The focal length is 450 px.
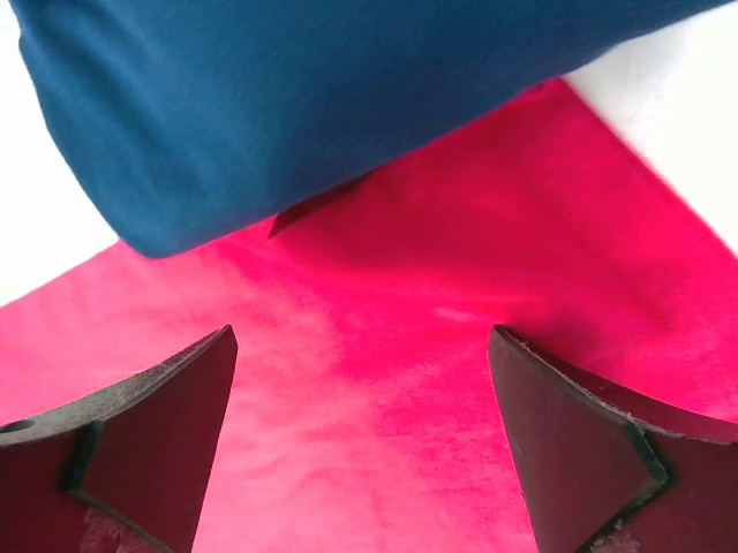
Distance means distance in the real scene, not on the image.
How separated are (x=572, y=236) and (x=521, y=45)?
0.198ft

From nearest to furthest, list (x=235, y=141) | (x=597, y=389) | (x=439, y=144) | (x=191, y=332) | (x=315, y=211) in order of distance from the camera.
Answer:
(x=597, y=389) < (x=235, y=141) < (x=439, y=144) < (x=315, y=211) < (x=191, y=332)

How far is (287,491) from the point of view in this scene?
0.752ft

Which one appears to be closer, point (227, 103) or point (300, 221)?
point (227, 103)

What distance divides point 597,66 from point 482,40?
42mm

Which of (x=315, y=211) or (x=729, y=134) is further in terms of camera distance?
(x=315, y=211)

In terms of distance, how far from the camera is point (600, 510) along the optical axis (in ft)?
0.263

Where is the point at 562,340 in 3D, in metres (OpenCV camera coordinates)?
(0.062, 0.020, 0.143)

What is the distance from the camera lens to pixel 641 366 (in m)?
0.137

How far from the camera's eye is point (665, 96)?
0.365 feet

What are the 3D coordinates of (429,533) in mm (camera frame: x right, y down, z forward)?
(28, 115, 201)

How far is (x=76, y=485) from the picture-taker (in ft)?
0.225

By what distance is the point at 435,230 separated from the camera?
147mm

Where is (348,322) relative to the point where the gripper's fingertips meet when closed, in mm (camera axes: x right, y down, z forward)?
(-5, -4, 26)

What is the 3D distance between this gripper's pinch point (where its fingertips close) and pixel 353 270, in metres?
0.028

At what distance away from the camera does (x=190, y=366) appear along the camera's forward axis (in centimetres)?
11.2

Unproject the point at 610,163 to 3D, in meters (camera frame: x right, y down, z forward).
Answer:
(0.066, -0.031, 0.121)

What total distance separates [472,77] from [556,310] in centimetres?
7.8

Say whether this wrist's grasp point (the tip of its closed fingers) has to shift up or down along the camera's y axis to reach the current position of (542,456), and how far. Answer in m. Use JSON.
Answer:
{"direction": "down", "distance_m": 0.022}

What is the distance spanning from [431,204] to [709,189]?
0.242 feet

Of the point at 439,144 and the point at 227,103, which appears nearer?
the point at 227,103

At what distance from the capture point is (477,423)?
0.168 meters

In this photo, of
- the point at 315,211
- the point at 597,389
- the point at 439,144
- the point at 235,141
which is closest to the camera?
the point at 597,389

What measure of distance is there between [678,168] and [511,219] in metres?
0.044

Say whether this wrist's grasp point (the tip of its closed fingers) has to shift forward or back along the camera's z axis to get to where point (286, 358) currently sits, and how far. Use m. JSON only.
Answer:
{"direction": "forward", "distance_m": 0.046}

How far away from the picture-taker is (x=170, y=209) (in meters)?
0.131

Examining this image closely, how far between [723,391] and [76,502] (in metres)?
0.161
